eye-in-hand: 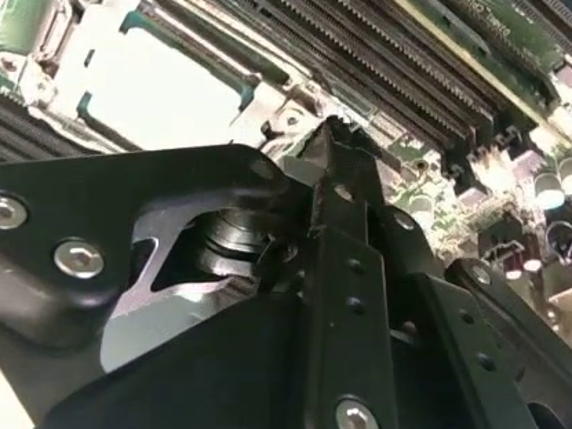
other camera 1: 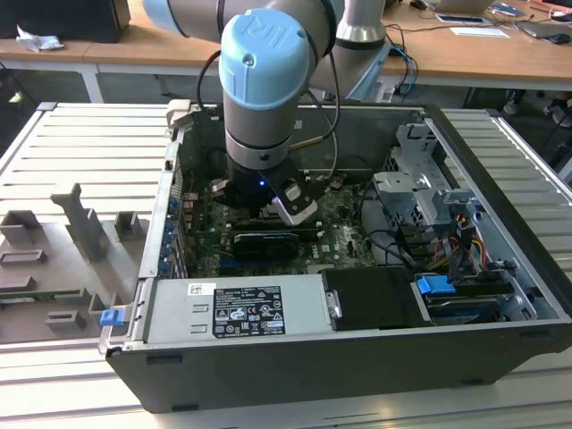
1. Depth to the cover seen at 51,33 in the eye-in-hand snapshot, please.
Around 6.3 inches.
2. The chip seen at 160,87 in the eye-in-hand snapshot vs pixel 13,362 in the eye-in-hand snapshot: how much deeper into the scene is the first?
The chip seen at 160,87 in the eye-in-hand snapshot is farther by 3.8 inches.
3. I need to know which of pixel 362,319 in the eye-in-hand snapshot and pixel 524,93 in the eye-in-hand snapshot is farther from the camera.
Pixel 524,93 in the eye-in-hand snapshot sits farther back.
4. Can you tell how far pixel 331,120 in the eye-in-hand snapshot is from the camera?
It's 5.9 inches away.
